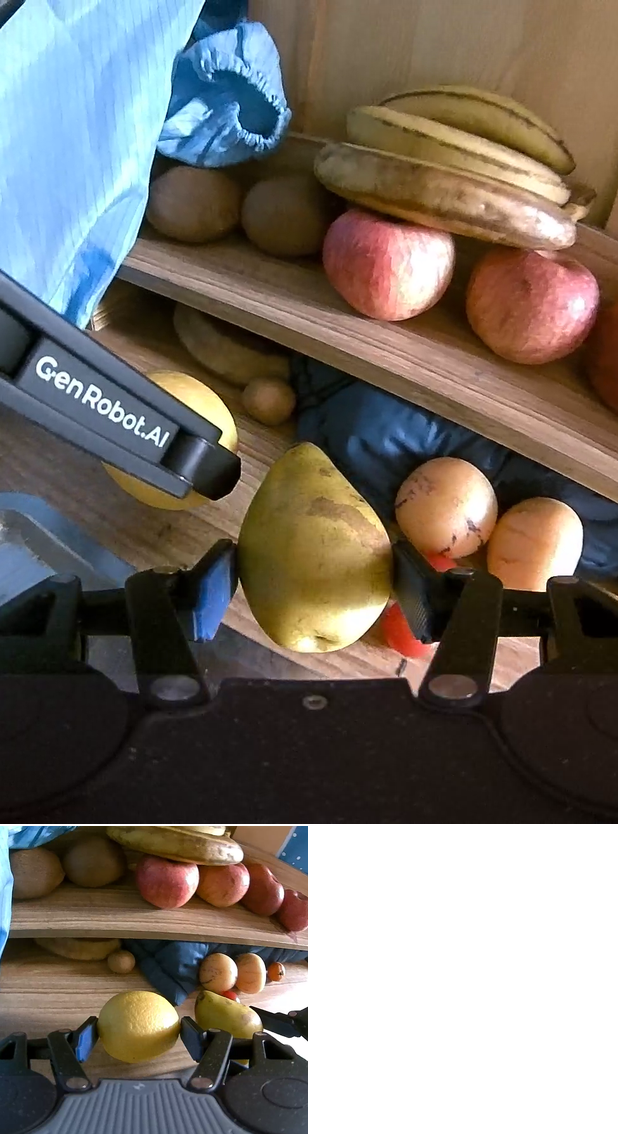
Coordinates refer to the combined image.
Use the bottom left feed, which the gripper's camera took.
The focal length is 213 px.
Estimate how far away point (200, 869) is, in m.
0.21
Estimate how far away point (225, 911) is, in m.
0.24
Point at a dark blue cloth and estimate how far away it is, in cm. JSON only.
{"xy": [172, 969], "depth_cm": 23.0}
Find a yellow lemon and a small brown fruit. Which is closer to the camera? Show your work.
Yellow lemon: pixel (138, 1024), depth ≈ 12.5 cm
Small brown fruit: pixel (121, 961), depth ≈ 23.0 cm
Comparison: 12.5 < 23.0
Closer: yellow lemon
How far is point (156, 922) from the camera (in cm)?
20.5
